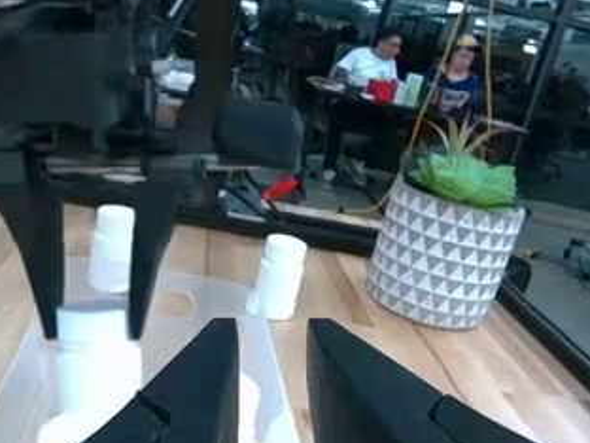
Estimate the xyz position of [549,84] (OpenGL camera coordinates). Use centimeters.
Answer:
(163.9, 88.8, -423.6)

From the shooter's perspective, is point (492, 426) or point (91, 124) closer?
point (492, 426)

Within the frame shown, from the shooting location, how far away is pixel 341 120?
3.63m

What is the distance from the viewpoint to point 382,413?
0.07 metres

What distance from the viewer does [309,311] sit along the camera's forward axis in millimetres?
596

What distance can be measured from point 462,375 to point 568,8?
4.20m

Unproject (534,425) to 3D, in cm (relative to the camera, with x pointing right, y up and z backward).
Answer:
(18.2, -15.6, -48.6)

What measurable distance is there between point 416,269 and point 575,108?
4.06 m

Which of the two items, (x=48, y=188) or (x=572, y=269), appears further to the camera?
(x=572, y=269)

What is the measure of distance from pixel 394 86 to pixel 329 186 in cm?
67.2

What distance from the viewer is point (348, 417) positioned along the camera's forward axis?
8.4cm

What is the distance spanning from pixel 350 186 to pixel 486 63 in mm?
1046

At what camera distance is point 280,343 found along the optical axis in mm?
519

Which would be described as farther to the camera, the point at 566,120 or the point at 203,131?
the point at 566,120

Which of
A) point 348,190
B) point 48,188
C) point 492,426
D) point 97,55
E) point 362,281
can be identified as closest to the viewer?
point 492,426

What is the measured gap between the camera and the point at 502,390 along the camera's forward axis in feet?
1.74

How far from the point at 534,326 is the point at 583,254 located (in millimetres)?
3393

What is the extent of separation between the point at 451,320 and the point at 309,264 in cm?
17.2

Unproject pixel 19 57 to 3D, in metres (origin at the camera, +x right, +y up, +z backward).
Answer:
(-0.099, 0.059, -0.215)

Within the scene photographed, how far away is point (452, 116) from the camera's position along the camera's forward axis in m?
3.77

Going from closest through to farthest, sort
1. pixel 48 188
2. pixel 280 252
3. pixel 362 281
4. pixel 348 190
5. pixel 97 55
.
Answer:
1. pixel 97 55
2. pixel 48 188
3. pixel 280 252
4. pixel 362 281
5. pixel 348 190

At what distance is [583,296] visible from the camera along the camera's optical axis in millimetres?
3411

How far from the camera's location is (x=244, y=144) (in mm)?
263
